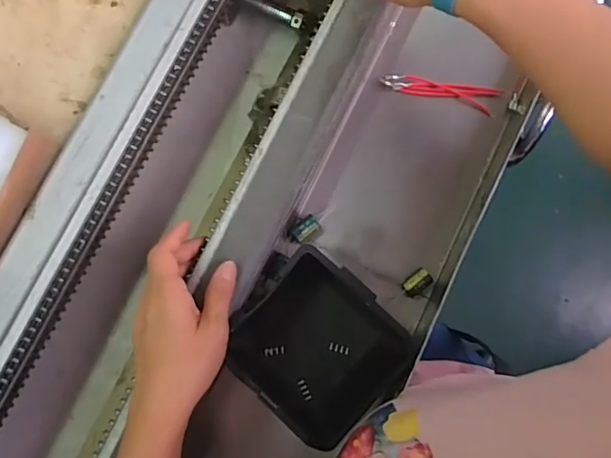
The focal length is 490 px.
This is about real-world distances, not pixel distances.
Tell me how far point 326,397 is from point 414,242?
0.17 m

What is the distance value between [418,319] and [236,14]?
39.3cm

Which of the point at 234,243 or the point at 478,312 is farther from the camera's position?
the point at 478,312

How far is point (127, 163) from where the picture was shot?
447 millimetres

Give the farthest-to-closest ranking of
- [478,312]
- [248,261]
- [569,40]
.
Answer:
[478,312] > [248,261] > [569,40]

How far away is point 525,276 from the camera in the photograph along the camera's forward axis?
599mm

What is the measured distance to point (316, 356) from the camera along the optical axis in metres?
0.46

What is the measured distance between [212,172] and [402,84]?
0.22 m

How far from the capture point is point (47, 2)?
1.530ft

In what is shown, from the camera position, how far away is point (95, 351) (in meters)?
0.54

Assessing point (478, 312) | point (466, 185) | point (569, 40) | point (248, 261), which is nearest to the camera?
point (569, 40)

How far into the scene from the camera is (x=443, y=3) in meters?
0.35

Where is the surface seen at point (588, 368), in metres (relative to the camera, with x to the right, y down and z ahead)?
(0.142, 0.070, 0.245)

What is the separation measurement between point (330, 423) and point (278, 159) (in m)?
0.24

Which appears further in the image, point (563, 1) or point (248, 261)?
point (248, 261)

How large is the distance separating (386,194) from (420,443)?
10.32 inches

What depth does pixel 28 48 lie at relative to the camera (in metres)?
0.46

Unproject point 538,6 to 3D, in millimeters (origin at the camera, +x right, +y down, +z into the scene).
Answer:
(159, -152, 332)

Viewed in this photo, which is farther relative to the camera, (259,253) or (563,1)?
(259,253)

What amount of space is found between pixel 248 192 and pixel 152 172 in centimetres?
16.0

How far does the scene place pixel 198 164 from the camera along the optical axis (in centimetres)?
55.6

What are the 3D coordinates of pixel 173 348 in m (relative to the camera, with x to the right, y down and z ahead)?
(-0.095, 0.086, 0.351)

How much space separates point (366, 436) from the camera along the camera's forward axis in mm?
317
